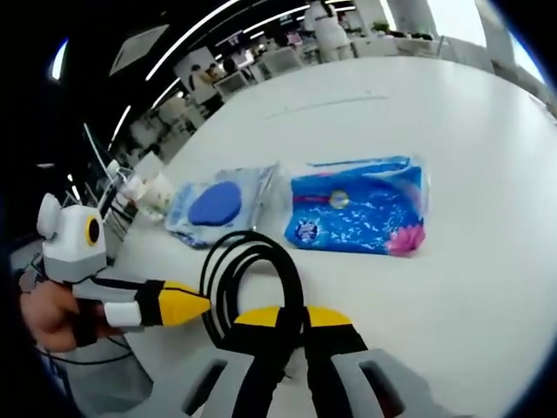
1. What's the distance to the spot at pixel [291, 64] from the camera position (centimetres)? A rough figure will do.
roughly 131 centimetres
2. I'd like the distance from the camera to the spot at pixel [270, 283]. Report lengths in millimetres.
roughly 161 millimetres
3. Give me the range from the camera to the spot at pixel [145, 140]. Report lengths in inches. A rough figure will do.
roughly 129 inches
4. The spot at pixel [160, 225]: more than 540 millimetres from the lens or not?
no
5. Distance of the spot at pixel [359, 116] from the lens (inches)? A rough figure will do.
roughly 10 inches
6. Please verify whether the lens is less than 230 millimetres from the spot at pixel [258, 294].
yes
